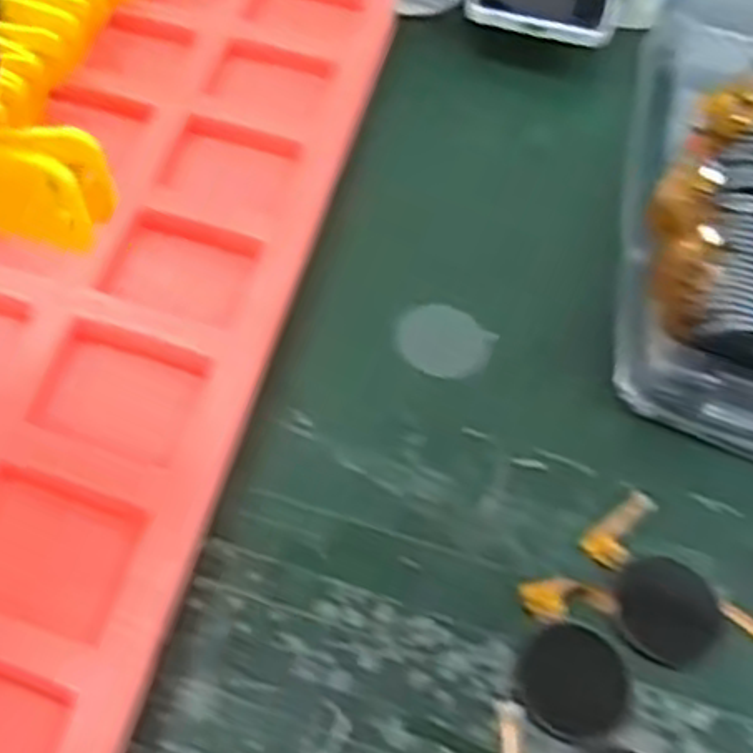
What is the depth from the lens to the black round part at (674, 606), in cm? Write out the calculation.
Edge pixels: (667, 557), (668, 669)
Actual size across the line of sight ≈ 4.1 cm
Apparent size = √((668 − 667)² + (669 − 557)²) = 112 px
Focal length ≈ 1030 px
Distance from the camera = focal length × actual size / apparent size = 1030 × 4.1 / 112 = 37.7 cm
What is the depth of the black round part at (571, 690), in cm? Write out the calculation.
Edge pixels: (571, 622), (571, 744)
Actual size across the line of sight ≈ 4.3 cm
Apparent size = 744 − 622 = 122 px
Distance from the camera = focal length × actual size / apparent size = 1030 × 4.3 / 122 = 36.3 cm
